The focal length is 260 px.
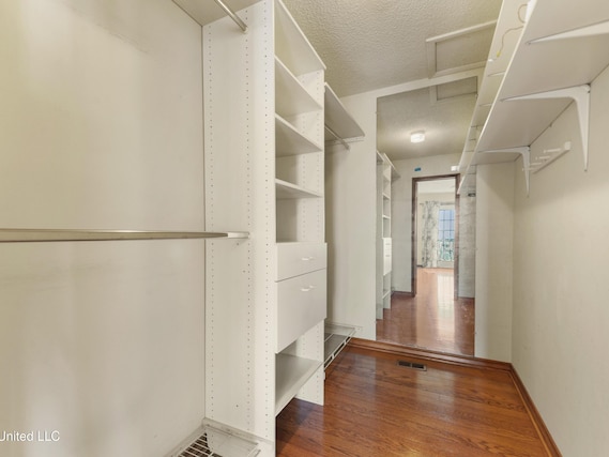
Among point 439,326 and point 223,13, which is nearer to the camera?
point 223,13

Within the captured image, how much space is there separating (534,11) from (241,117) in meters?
1.01

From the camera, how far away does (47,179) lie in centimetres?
78

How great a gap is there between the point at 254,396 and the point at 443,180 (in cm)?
242

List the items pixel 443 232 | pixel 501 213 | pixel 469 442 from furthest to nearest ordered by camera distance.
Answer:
pixel 443 232
pixel 501 213
pixel 469 442

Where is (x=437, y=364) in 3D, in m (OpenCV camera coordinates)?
(1.09, 1.12, 2.15)

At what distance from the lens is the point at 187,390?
120 cm

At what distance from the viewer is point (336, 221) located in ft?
8.63

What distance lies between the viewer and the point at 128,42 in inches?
39.0

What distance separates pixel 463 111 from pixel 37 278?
2997mm

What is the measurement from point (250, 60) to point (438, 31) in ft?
4.57

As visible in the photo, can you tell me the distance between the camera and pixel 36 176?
0.76 meters

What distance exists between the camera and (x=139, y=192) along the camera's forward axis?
1019 mm

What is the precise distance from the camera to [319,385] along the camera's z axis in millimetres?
1636

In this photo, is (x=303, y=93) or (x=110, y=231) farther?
(x=303, y=93)

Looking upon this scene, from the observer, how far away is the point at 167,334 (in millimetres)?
1111

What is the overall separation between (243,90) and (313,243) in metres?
0.80

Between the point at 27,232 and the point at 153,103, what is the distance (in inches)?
30.1

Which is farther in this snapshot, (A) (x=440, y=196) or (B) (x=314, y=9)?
(A) (x=440, y=196)

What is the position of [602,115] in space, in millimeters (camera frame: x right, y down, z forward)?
(1069, -407, 931)

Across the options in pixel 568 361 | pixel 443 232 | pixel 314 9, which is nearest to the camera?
pixel 568 361

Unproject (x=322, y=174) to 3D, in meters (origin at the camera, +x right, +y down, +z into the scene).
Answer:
(0.11, -0.33, 1.62)

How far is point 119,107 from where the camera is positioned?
957 millimetres
